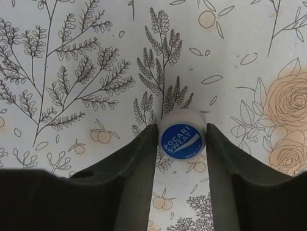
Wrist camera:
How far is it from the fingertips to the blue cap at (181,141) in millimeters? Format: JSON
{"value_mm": 12}
